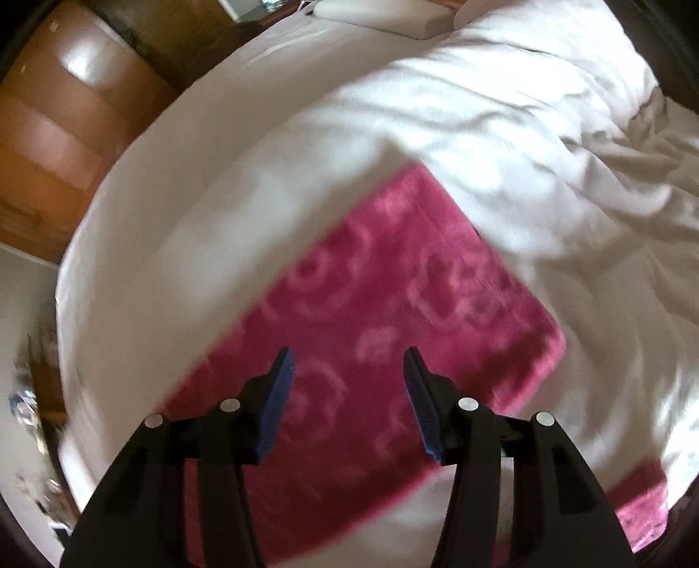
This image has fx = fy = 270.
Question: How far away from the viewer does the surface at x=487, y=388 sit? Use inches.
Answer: 6.0 in.

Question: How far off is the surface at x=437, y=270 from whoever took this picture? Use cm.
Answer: 17.5 cm.

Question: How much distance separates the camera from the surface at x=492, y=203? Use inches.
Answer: 7.1 in.

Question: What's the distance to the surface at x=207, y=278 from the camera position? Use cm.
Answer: 23.0 cm.

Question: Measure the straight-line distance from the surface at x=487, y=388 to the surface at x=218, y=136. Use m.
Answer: 0.725 m.

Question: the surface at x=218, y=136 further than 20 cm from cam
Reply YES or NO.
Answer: YES.

